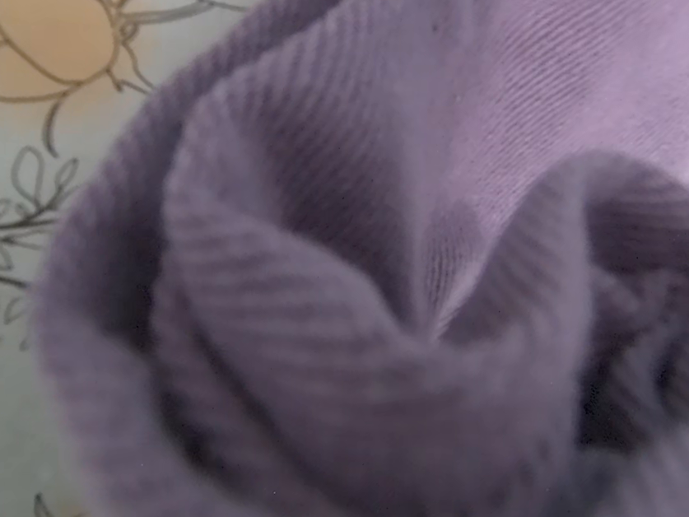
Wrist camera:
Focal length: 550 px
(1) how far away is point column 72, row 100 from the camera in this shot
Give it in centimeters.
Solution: The estimated depth of point column 72, row 100 from the camera is 6.1 cm.
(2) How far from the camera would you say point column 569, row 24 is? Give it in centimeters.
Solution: The range from the camera to point column 569, row 24 is 7.5 cm.
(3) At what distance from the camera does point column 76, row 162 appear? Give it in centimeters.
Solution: The camera is separated from point column 76, row 162 by 6.4 cm.
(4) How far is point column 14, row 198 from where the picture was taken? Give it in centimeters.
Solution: The distance from the camera to point column 14, row 198 is 6.3 cm.
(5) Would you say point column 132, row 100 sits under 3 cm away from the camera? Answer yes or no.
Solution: no
